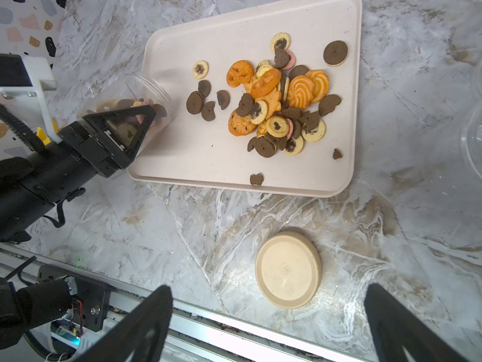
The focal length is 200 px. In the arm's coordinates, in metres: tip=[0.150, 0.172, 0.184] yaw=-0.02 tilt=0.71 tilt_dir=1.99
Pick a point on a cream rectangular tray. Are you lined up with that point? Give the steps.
Cream rectangular tray: at (185, 157)
Going straight down, the gripper lands at: (317, 247)
Offset right in the image ≈ -0.211 m
Offset up in the image ≈ 0.124 m
Image right, in the arm's axes = (cos(yaw), sin(yaw)) = (cos(-0.02), sin(-0.02)) = (1.000, -0.020)
Image up, in the arm's axes = (-sin(yaw), cos(yaw)) = (0.020, 1.000)
Move = offset right · image right + offset up · image up = -0.211 · (1.000, -0.020) + 0.124 · (0.020, 1.000) = (-0.209, 0.128) m
Target = tip + move = (0.150, 0.172) + (-0.209, 0.128) = (-0.059, 0.300) m
Length of the move = √((-0.209)² + 0.128²) = 0.245 m
Lined up (within 0.02 m)? 0.245 ≥ 0.02, so no
